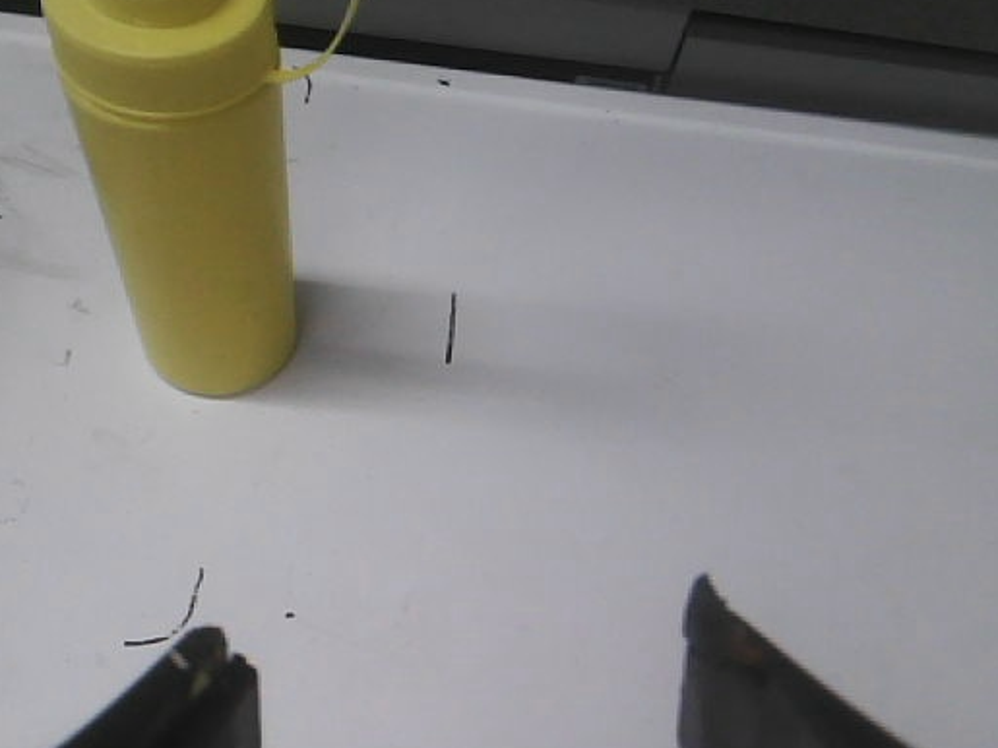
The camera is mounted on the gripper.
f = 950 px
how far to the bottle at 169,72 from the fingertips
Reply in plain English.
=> Straight-line range from the fingertips to the bottle at 169,72: 199 mm.
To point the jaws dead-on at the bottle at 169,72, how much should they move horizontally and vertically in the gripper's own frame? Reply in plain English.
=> To center the bottle at 169,72 on the tool axis, the gripper moves 77 mm to the left and 70 mm up.
